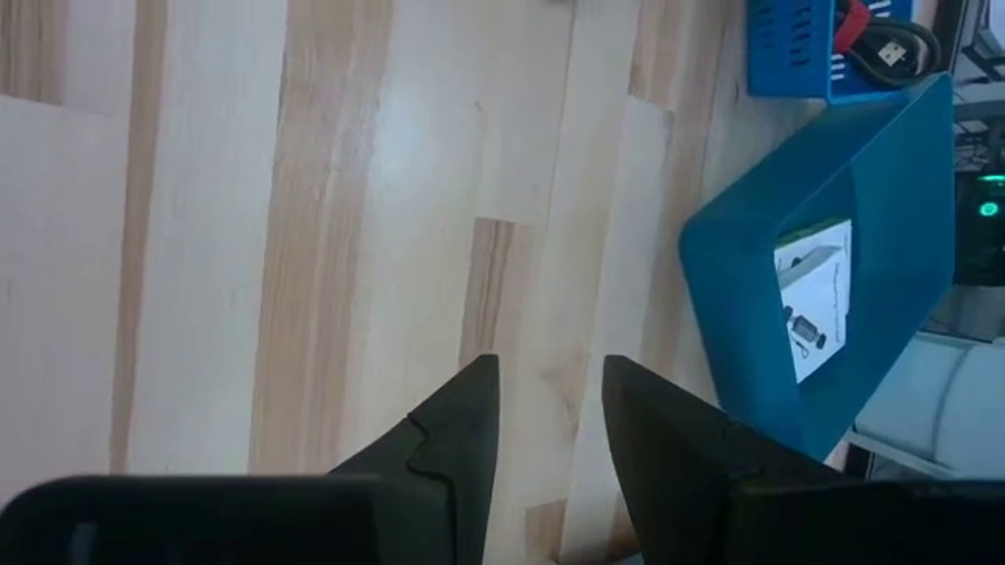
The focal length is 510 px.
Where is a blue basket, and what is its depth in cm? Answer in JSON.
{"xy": [864, 143], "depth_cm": 30.8}
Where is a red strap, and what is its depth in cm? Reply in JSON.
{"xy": [856, 30], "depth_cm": 32.1}
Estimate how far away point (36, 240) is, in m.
0.156
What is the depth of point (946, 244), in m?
0.427
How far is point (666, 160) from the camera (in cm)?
31.0
